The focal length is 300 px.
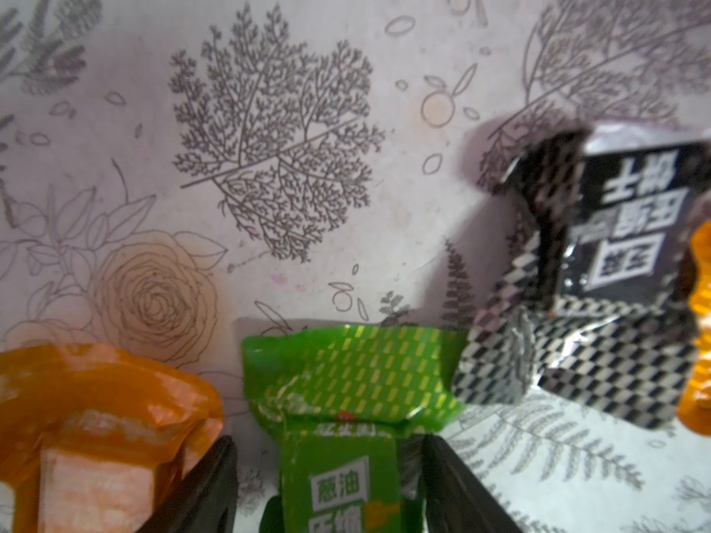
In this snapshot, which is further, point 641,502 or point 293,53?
point 641,502

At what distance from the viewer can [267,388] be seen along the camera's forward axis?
0.081 meters

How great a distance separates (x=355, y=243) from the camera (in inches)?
3.30

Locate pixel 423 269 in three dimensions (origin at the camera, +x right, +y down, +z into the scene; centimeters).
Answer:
(1.9, 0.1, 8.6)

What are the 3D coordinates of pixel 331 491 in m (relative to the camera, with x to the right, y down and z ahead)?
(-0.006, 0.055, 0.075)

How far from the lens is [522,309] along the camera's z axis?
0.085 m

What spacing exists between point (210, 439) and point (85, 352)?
4.1 centimetres

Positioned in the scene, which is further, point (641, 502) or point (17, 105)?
point (641, 502)

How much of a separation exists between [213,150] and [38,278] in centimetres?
6.2

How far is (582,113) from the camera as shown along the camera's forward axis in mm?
84

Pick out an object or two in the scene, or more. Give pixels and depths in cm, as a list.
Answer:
- black-patterned cookie (610, 277): 7.9 cm
- green cookie (347, 383): 8.2 cm

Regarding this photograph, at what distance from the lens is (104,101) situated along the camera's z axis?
0.075 metres

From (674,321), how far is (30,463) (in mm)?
174

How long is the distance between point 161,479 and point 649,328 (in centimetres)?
13.8

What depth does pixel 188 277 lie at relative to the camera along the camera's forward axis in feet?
0.268

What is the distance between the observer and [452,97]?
81 mm

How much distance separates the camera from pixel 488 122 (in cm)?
8.2
